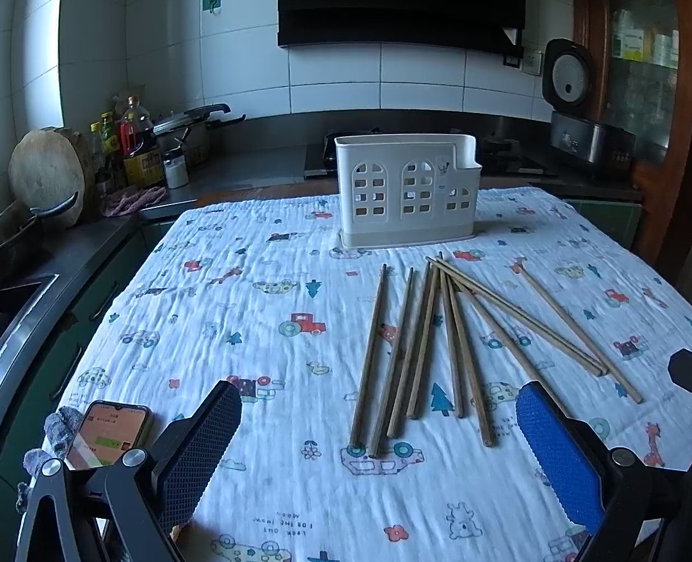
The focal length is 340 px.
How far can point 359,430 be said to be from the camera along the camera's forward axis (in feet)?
0.748

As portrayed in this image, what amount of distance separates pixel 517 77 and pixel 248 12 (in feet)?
3.479

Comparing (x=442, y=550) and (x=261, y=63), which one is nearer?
(x=442, y=550)

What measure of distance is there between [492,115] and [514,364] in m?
1.226

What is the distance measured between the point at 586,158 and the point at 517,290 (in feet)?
2.894

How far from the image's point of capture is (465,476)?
0.620 feet

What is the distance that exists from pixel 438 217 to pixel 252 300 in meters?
0.264

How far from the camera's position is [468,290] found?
0.354m

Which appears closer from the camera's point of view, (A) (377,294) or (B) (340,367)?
(B) (340,367)

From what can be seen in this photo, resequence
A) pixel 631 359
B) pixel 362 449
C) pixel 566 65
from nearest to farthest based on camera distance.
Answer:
pixel 362 449 < pixel 631 359 < pixel 566 65

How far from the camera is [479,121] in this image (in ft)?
3.810

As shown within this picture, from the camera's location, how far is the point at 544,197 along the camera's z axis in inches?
24.99

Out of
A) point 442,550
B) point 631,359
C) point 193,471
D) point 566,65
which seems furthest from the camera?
point 566,65

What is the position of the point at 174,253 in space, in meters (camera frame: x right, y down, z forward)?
(-0.272, -0.045, 0.491)

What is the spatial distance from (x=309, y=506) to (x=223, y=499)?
6.0 centimetres

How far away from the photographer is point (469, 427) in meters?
0.222

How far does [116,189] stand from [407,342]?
0.928m

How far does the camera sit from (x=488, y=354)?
11.00 inches

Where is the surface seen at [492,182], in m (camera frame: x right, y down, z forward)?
(0.343, -0.236, 0.734)

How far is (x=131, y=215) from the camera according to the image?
714 millimetres

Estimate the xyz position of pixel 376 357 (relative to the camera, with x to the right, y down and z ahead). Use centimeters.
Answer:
(2.6, 6.6, 29.0)

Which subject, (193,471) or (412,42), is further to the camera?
(412,42)

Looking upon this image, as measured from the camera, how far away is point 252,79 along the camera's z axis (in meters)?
1.047
